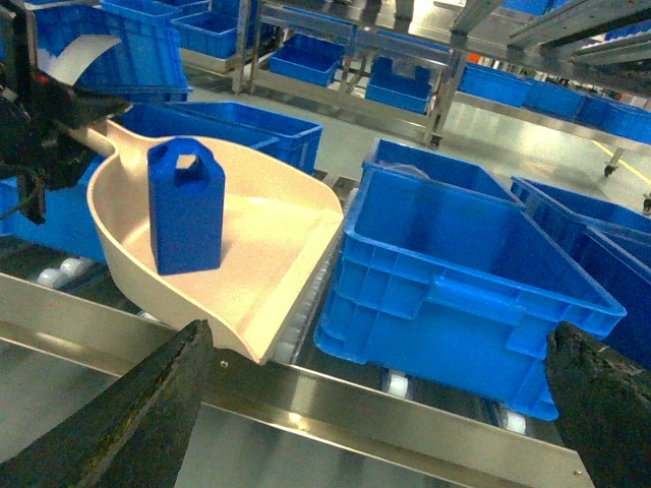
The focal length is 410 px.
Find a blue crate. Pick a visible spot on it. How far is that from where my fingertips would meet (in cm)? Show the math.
Where the fingertips would meet: at (366, 345), depth ≈ 10.1 cm
Blue crate: at (451, 290), depth ≈ 43.7 cm
Forward = object depth - fingertip depth = 43.7 - 10.1 = 33.6 cm
Right of the fingertips ≈ 12.0 cm
Down from the fingertips ≈ 1.7 cm
Distance = sqrt(forward^2 + right^2 + down^2) = sqrt(33.6^2 + 12.0^2 + 1.7^2) = 35.7 cm
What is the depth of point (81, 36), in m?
0.865
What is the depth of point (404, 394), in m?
0.496
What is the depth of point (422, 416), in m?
0.466
